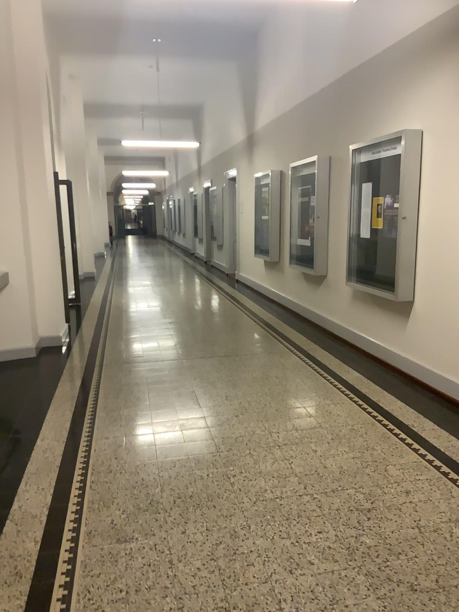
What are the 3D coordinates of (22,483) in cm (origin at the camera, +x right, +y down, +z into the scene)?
(-119, 102, 296)

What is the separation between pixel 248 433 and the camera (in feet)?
11.8

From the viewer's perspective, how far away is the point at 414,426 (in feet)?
12.0

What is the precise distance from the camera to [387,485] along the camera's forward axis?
9.49 ft

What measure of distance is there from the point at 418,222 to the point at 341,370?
5.04 ft

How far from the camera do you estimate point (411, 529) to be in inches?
98.6

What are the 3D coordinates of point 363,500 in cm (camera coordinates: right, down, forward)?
(72, 104, 275)

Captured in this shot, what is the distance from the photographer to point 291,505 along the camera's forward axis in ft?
8.90

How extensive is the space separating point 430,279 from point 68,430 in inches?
125

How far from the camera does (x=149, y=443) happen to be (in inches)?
136

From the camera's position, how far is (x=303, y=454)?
3.27 metres

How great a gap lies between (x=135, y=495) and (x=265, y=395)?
176 centimetres

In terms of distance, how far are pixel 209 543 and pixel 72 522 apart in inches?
28.5

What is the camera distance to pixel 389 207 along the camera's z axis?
4.83m

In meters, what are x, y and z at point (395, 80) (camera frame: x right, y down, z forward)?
(1.49, -2.03, 4.59)

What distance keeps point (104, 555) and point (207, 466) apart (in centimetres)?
92

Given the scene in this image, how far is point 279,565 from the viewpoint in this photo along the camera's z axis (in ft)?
7.44

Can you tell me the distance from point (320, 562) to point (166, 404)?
2.10 metres
